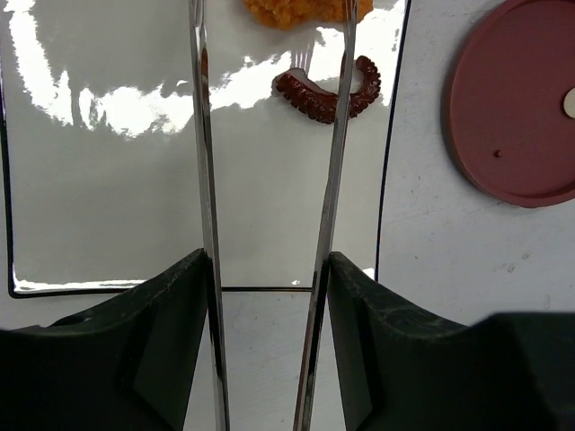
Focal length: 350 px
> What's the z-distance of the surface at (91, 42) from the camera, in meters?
~0.185 meters
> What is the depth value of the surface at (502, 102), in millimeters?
~241 millimeters
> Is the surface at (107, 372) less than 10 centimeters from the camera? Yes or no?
yes
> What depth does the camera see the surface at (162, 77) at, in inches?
~7.7 inches
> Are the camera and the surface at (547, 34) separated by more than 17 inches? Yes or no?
no
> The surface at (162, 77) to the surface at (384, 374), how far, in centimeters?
~18.9 centimeters
